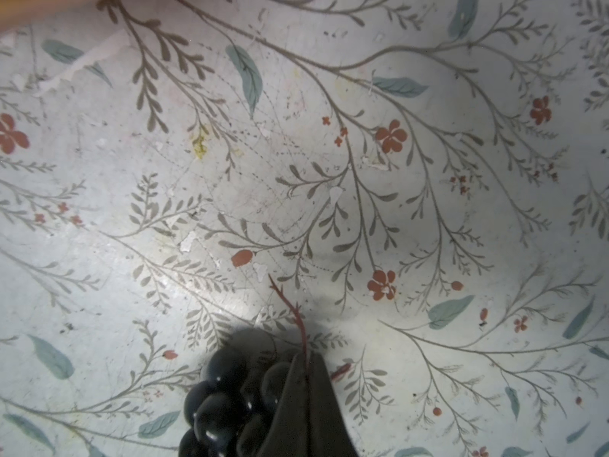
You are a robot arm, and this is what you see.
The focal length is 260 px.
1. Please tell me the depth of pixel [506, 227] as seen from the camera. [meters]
0.152 m.
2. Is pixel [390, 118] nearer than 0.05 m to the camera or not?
No.
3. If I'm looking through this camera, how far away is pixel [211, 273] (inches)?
5.1 in.
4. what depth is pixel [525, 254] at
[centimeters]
15.9 cm.
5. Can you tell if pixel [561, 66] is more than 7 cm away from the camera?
Yes.
